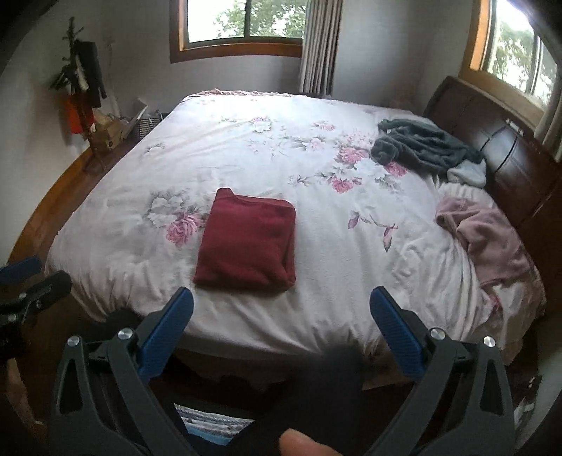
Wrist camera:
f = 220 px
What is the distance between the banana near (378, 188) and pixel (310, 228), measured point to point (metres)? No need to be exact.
I don't see a banana.
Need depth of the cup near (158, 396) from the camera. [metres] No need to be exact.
I can't see the cup here.
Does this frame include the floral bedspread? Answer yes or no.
yes
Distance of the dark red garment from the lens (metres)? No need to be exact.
about 0.53 m
